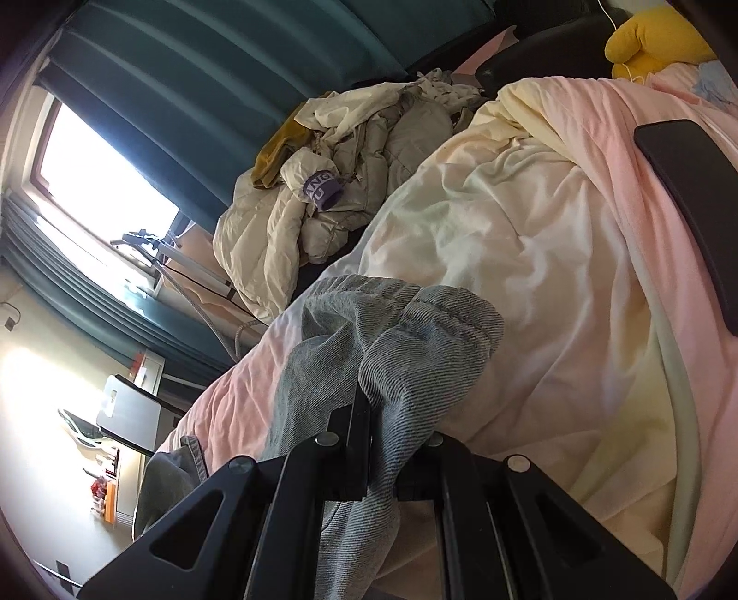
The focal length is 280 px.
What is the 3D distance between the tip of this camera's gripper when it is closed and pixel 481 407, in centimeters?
6.7

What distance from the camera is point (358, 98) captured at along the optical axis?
55.4 centimetres

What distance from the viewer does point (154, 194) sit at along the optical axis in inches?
40.87

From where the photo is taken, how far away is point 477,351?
0.101 metres

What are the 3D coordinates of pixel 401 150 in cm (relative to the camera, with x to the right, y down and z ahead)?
(6.2, -37.6, 59.1)

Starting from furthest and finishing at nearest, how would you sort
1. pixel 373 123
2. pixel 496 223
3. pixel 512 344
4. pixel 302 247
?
1. pixel 302 247
2. pixel 373 123
3. pixel 496 223
4. pixel 512 344

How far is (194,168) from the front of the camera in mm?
875

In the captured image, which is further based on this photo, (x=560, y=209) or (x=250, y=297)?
(x=250, y=297)

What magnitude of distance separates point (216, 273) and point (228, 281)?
0.081m

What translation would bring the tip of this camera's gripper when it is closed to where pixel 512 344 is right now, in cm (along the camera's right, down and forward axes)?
(8.1, -1.6, 2.6)

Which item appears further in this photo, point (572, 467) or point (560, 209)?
point (560, 209)

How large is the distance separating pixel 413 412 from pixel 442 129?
68.1 centimetres

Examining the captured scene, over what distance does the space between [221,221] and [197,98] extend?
21.90 inches

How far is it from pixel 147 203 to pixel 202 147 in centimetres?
55.5

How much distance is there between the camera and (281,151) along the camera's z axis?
2.097 ft

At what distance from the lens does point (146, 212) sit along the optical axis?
1.083 meters

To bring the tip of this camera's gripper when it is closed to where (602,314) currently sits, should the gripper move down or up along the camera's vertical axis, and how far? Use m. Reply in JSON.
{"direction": "up", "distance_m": 0.034}

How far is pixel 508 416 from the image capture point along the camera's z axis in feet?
0.459

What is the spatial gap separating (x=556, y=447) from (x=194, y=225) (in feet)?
4.545

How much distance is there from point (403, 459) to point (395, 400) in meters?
0.020

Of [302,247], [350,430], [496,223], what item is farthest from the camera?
[302,247]

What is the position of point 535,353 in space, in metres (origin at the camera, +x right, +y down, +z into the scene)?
(0.093, 0.025, 0.144)

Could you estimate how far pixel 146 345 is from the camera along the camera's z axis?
1.361m

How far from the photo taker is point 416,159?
1.937 ft

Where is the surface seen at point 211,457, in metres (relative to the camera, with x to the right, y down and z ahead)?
(-0.240, 0.216, 0.326)

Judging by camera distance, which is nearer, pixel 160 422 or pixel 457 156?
pixel 457 156

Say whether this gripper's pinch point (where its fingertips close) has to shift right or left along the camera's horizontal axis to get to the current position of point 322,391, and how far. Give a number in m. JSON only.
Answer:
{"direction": "left", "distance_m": 0.028}
